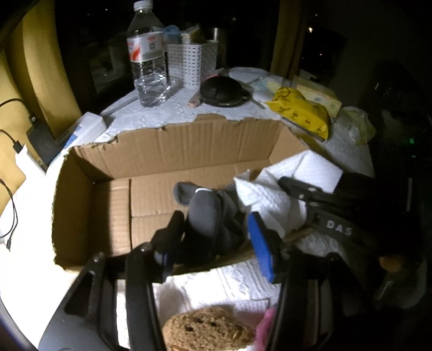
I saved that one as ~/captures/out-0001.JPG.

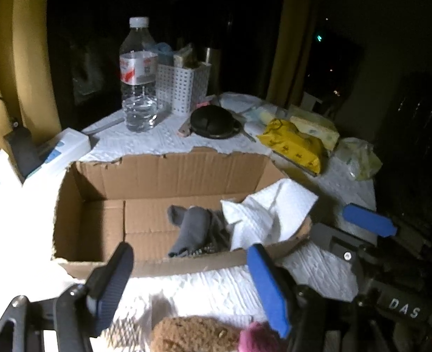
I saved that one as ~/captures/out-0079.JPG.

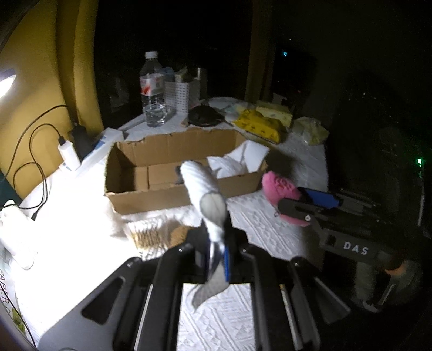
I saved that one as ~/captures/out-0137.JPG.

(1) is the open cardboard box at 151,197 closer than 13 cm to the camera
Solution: No
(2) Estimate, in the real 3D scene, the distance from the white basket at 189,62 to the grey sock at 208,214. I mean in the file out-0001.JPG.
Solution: 34.2 cm
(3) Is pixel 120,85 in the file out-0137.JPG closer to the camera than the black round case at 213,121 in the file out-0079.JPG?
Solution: No
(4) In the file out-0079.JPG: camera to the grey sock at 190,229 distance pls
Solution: 18.8 cm
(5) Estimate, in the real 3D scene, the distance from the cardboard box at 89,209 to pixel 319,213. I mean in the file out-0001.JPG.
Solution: 23.8 cm
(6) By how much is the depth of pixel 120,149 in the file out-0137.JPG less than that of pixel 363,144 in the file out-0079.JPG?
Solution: 15.2 cm
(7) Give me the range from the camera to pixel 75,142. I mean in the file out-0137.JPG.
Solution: 25.6 cm
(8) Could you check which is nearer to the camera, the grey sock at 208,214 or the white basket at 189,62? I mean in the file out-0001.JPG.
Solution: The grey sock
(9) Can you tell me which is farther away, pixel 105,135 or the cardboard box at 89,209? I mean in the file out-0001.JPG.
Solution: Pixel 105,135
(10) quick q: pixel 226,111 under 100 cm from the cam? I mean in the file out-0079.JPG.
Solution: Yes
